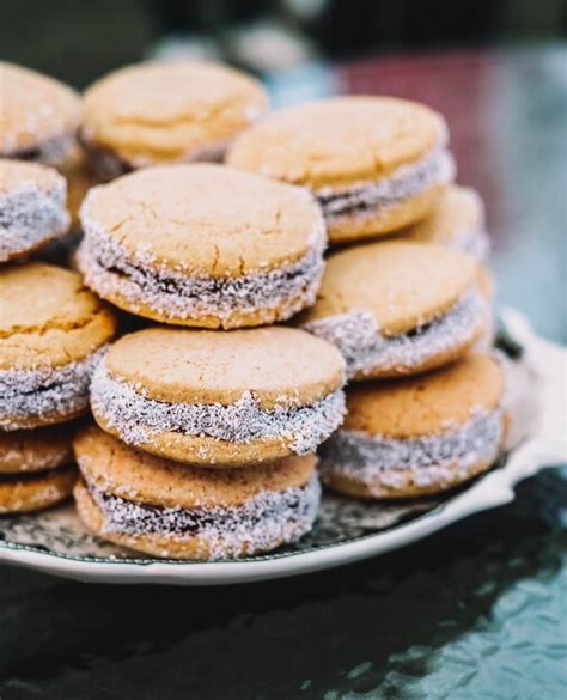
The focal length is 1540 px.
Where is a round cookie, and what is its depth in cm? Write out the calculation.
Pixel: (220, 394)
Endpoints: (91, 394), (342, 394)
Span in the image = 342 - 91 = 251 px
True span ~ 5.7 cm
Depth = focal length * true span / span in the image = 1540 * 5.7 / 251 = 35.0 cm
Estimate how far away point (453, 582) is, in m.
0.381
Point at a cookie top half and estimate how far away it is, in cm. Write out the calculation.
Pixel: (203, 219)
Endpoints: (81, 210), (323, 229)
Span in the image = sqrt((323 - 81)**2 + (229 - 210)**2) = 243 px
True span ~ 5.9 cm
Depth = focal length * true span / span in the image = 1540 * 5.9 / 243 = 37.4 cm
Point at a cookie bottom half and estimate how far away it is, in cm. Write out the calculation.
Pixel: (201, 523)
Endpoints: (86, 523), (314, 521)
Span in the image = sqrt((314 - 86)**2 + (523 - 521)**2) = 228 px
True span ~ 5.4 cm
Depth = focal length * true span / span in the image = 1540 * 5.4 / 228 = 36.5 cm
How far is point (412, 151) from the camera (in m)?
0.412
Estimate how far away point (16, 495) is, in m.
0.377
